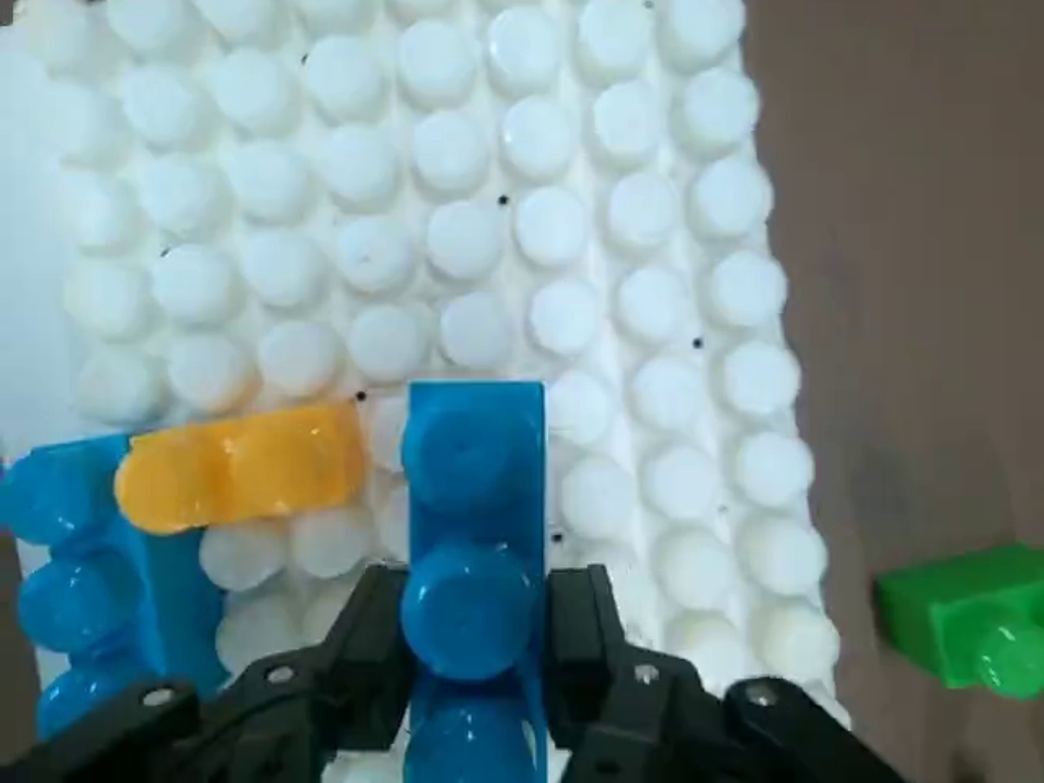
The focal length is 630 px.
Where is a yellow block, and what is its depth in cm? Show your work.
Pixel: (247, 468)
Endpoints: (232, 418), (249, 521)
Span in pixels = √((249 - 232)² + (521 - 418)²) = 104 px
Physical span ≈ 3.1 cm
Depth = focal length × physical span / span in pixels = 630 × 3.1 / 104 = 18.8 cm
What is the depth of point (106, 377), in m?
0.215
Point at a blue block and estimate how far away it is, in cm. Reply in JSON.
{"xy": [475, 524], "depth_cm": 12.7}
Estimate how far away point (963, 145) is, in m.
0.254
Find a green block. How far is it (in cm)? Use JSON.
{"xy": [966, 619], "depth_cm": 21.8}
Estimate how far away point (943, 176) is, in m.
0.254
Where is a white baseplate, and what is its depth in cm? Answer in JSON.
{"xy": [653, 325], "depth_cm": 21.9}
